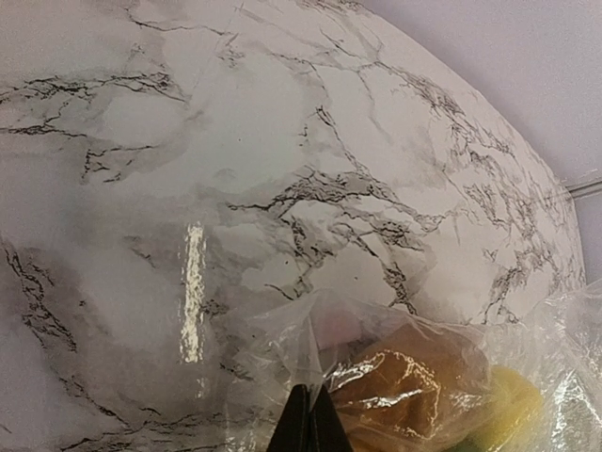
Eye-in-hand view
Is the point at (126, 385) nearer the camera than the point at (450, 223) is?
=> yes
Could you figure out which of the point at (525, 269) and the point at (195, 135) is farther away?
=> the point at (525, 269)
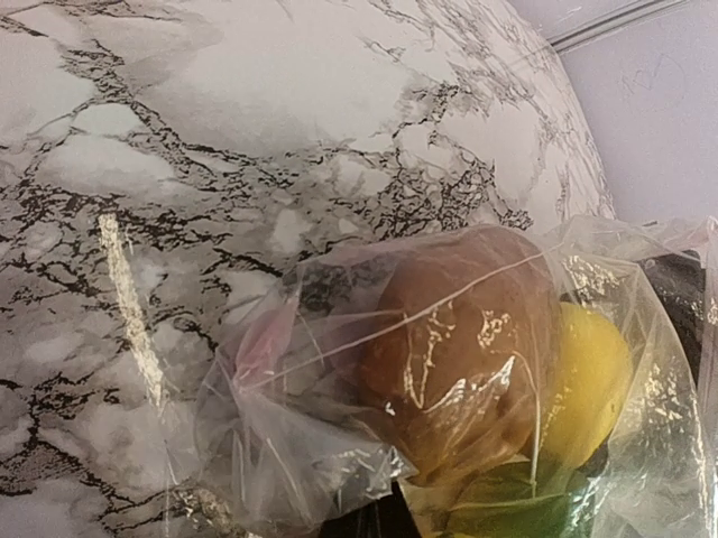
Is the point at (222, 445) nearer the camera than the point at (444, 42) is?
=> yes
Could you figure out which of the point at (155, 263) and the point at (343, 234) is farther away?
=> the point at (343, 234)
